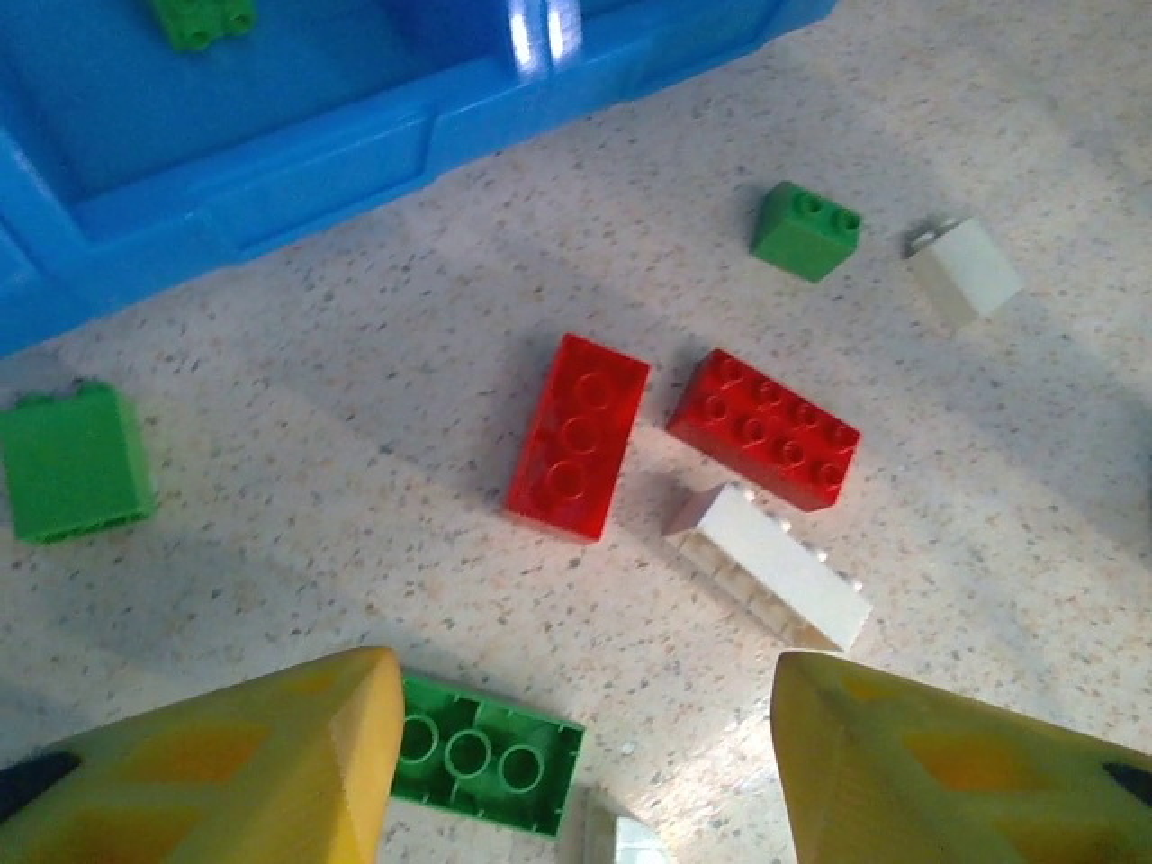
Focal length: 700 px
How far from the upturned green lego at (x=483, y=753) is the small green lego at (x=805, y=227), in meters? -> about 0.21 meters
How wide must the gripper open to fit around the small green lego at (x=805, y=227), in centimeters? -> about 4 centimeters
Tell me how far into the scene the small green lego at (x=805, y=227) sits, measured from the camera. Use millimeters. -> about 264 millimeters
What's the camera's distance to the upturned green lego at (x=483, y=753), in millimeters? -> about 202 millimeters
